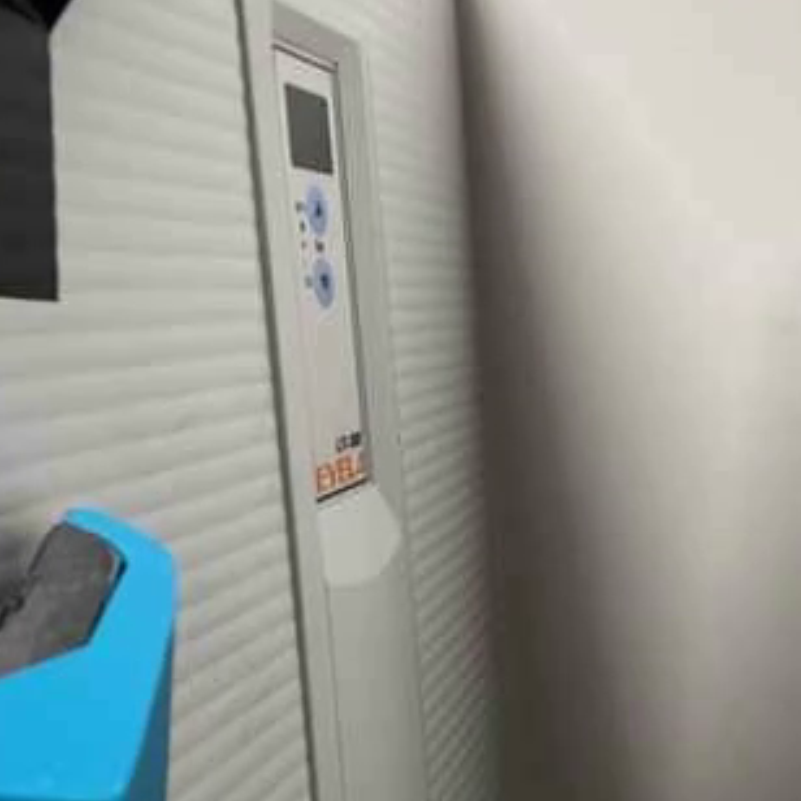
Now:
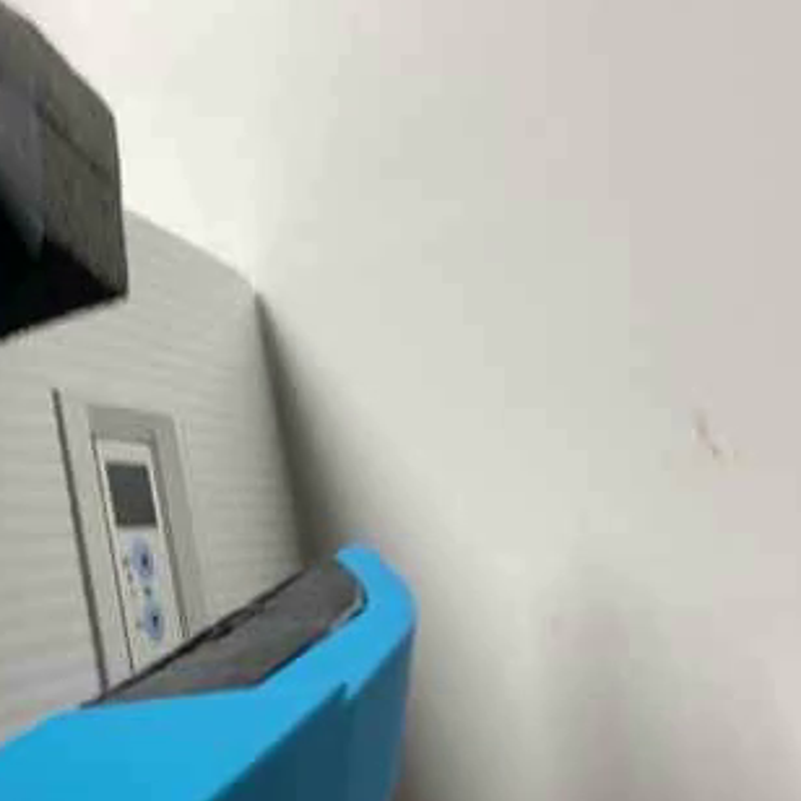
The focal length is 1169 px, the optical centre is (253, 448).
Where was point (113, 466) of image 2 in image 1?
[291, 89]
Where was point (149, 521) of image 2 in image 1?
[324, 165]
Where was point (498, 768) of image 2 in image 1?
[687, 487]
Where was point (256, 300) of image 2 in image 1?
out of view
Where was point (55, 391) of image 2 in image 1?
out of view
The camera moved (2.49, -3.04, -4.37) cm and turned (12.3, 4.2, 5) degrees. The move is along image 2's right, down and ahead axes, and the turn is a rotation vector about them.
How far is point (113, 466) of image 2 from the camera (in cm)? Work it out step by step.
Match in image 1: (291, 89)
Lens distortion: small
Without the rotation = (291, 89) rotated by (-12.3, -4.2, -5) degrees = (186, 352)
Disparity in y = 352 - 466 = -114 px
Pixels from centre = 352 - 448 = -96 px
Depth = (focal length × move down - pixels from centre × move ahead) / disparity = (1169 × (-3.04) - (-96) × (-4.37)) / (-114) = (-3553.76 - 419.52) / (-114) = -3973.28 / (-114) = 34.9 cm
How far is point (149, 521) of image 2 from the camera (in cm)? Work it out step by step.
Match in image 1: (324, 165)
Lens distortion: small
Without the rotation = (324, 165) rotated by (-12.3, -4.2, -5) degrees = (224, 420)
Disparity in y = 420 - 521 = -101 px
Pixels from centre = 420 - 448 = -28 px
Depth = (focal length × move down - pixels from centre × move ahead) / disparity = (1169 × (-3.04) - (-28) × (-4.37)) / (-101) = (-3553.76 - 122.36) / (-101) = -3676.12 / (-101) = 36.4 cm
